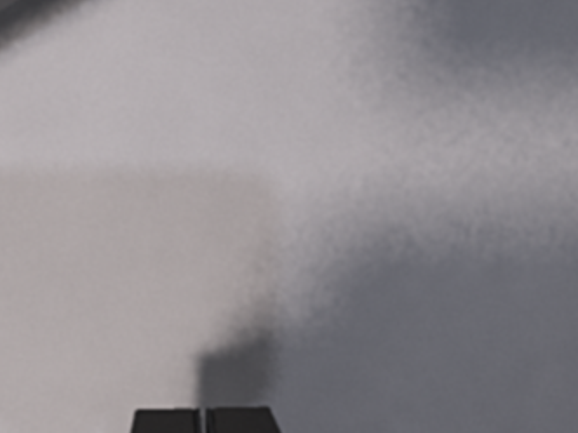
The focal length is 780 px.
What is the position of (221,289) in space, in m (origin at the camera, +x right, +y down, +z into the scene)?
(-0.012, 0.013, 0.139)

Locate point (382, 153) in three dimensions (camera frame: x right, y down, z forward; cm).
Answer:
(1.6, -1.1, 14.0)

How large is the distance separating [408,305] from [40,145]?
0.232ft

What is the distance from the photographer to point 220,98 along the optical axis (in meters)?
0.134

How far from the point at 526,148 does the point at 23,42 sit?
0.089m

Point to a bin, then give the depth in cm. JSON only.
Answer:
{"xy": [216, 195], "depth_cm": 13.7}

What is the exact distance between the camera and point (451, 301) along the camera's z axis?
14.6cm

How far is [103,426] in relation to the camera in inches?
5.52

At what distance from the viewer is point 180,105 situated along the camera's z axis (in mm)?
133

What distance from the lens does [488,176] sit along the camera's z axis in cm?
14.3

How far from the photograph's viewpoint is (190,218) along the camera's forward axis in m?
0.137

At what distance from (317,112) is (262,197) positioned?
18 millimetres

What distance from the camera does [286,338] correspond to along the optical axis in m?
0.143

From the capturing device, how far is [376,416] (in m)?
0.147
